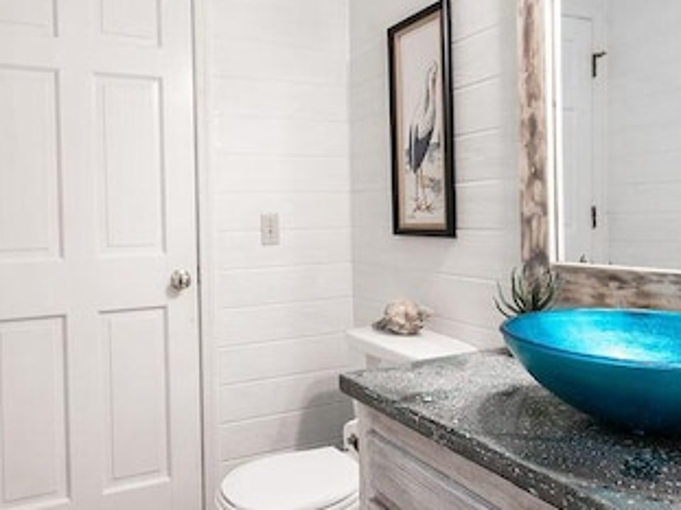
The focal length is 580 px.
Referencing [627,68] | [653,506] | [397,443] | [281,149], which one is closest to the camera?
[653,506]

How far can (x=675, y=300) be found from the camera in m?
1.24

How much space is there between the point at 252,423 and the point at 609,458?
1.57 meters

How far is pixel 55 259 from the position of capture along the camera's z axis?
1830mm

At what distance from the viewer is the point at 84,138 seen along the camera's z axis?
1839mm

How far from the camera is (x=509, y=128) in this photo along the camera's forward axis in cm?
161

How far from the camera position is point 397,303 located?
1934 millimetres

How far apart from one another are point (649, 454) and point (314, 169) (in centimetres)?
163

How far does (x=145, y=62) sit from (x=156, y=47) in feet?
0.23

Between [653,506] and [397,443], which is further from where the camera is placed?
[397,443]

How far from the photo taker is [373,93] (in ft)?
7.21

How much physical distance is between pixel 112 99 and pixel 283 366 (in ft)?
3.76

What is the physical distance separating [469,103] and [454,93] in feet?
0.25

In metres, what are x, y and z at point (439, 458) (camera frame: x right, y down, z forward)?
(0.15, 0.32, 0.97)

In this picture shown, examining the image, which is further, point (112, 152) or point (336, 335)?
point (336, 335)

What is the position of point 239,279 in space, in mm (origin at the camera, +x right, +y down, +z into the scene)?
(-380, 85, 2138)

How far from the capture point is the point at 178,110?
1.99 metres

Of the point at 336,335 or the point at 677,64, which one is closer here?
the point at 677,64

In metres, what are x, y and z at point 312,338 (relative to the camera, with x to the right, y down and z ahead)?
(-0.12, 0.32, 2.30)

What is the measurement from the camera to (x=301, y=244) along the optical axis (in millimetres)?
2257

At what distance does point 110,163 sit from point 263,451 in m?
1.19

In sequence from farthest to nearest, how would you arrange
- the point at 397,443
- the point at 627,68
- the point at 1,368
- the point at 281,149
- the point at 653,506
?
the point at 281,149 > the point at 1,368 > the point at 627,68 > the point at 397,443 > the point at 653,506

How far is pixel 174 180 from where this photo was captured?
199 centimetres
